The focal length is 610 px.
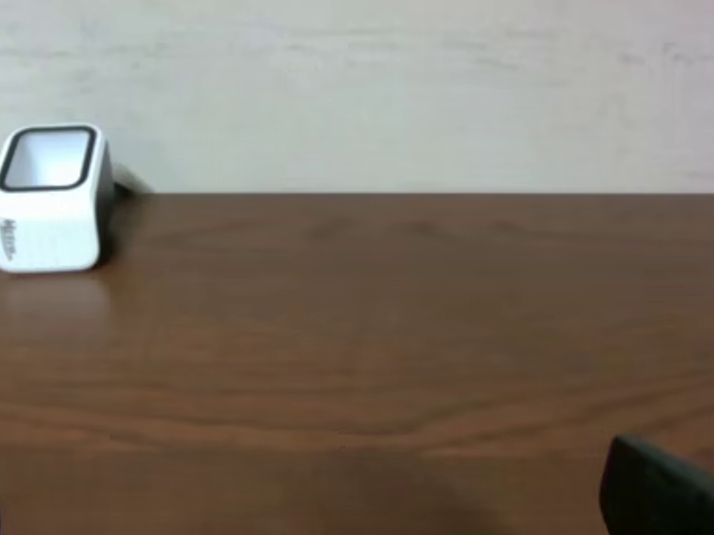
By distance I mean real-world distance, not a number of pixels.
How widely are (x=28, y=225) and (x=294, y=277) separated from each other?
0.677ft

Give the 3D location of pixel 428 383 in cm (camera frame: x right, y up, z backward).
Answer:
(4.2, -7.0, -36.8)

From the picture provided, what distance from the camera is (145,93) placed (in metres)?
0.548

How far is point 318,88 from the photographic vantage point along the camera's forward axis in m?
0.558

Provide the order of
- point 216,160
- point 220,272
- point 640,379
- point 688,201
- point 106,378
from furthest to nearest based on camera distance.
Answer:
point 688,201 > point 216,160 > point 220,272 > point 640,379 > point 106,378

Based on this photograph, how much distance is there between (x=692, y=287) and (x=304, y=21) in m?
0.378

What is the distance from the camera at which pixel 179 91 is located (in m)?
0.550

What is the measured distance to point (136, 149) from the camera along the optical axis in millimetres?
572

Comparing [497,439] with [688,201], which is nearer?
[497,439]

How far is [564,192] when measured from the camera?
24.78 inches

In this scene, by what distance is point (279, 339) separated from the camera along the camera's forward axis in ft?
1.307

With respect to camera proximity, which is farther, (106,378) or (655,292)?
(655,292)

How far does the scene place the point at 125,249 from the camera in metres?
0.494

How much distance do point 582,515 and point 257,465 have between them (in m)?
0.157

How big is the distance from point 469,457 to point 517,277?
0.198 metres

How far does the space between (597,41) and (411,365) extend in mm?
359

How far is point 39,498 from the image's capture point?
0.275 meters

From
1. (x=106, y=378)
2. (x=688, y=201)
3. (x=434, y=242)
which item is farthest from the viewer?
(x=688, y=201)

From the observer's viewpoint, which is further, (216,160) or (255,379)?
(216,160)

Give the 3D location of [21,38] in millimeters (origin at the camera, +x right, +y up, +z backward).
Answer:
(-302, 208, -514)

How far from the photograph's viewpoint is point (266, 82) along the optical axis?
0.552 metres

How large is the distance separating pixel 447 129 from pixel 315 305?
0.248 metres

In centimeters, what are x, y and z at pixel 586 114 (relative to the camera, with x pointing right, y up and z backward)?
(21.0, 14.2, -59.2)
